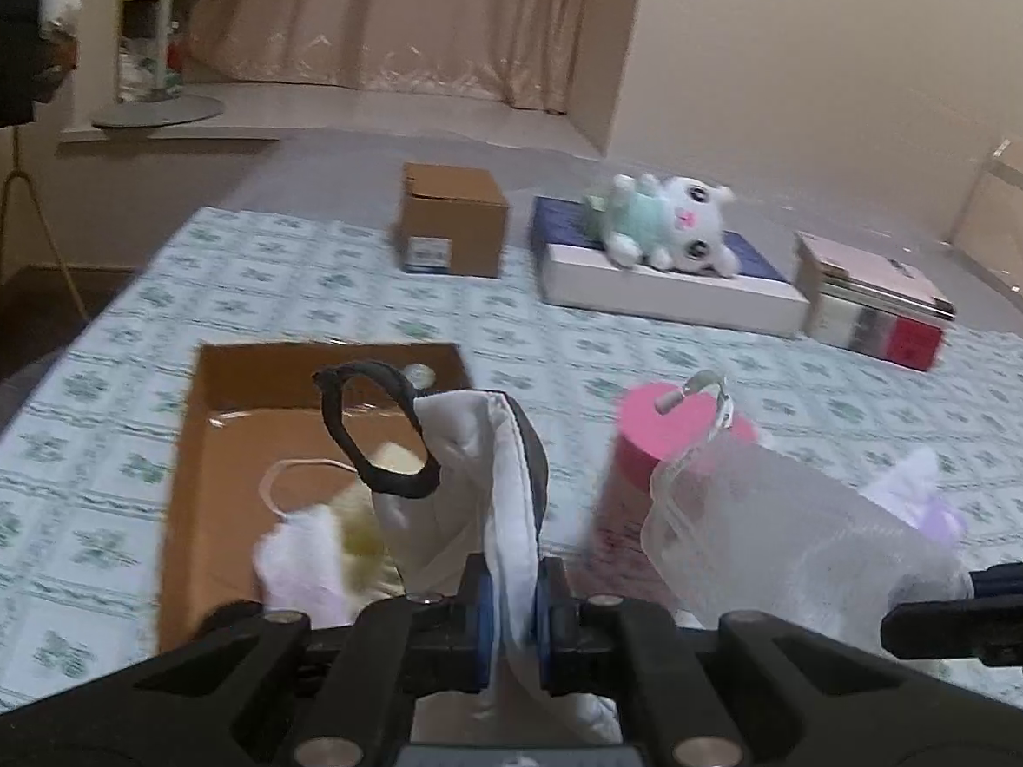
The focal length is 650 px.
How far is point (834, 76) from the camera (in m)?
1.463
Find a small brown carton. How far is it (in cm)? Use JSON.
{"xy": [454, 219], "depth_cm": 77.7}
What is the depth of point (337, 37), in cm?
194.9
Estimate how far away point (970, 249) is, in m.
1.679
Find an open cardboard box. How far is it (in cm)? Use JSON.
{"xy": [224, 419], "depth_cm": 49.8}
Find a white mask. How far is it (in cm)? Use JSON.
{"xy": [302, 549], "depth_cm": 35.9}
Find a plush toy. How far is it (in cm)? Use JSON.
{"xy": [667, 219], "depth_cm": 77.0}
